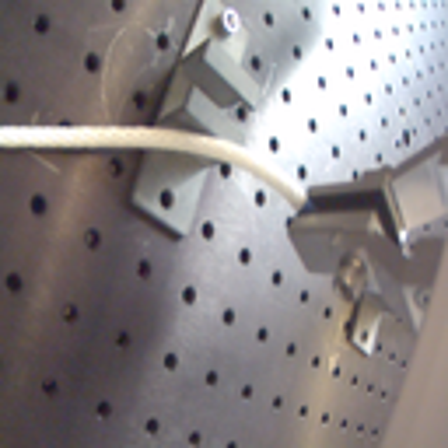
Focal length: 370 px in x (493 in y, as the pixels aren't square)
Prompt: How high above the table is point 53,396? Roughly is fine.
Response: 0 cm

